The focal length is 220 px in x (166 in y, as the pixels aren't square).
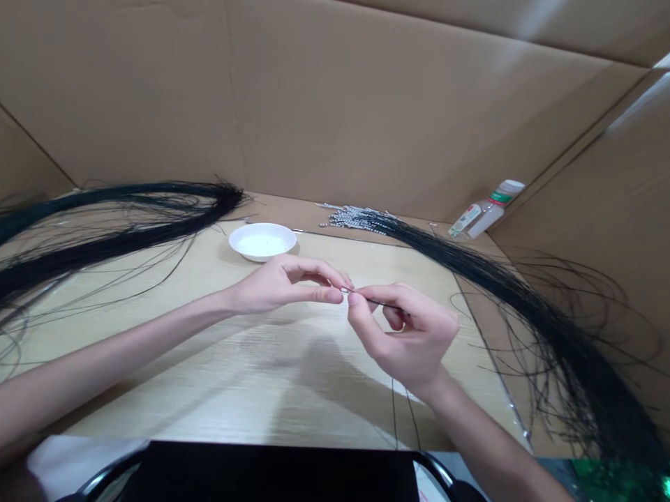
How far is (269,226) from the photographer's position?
41.7 cm

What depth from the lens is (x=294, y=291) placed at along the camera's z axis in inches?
8.11

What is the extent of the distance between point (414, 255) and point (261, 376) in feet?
1.351

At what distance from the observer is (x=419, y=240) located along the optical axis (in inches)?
21.82

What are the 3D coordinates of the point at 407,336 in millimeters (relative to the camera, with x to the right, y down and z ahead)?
(54, 85, 165)

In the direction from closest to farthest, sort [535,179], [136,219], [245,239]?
1. [245,239]
2. [136,219]
3. [535,179]

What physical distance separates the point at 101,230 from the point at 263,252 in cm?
30.9

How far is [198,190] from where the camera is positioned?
0.545 m

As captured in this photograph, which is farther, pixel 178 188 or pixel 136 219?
pixel 178 188

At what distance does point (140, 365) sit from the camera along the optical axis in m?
0.220

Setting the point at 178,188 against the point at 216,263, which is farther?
the point at 178,188

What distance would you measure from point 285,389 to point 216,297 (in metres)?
0.175

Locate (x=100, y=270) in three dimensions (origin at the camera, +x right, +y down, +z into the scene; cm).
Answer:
(-37.6, 4.1, 35.1)

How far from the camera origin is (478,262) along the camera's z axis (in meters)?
0.518

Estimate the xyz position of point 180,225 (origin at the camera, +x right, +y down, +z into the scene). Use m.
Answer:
(-0.315, -0.070, 0.447)

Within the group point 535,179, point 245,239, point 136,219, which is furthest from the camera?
point 535,179

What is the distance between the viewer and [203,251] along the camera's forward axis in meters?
0.413

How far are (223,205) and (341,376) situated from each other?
20.07 inches

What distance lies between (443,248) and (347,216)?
26.1 cm

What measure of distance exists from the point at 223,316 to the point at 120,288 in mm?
246

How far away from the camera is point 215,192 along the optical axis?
550mm

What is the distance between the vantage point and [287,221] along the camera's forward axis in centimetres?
52.9

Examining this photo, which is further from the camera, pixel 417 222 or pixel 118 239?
pixel 417 222
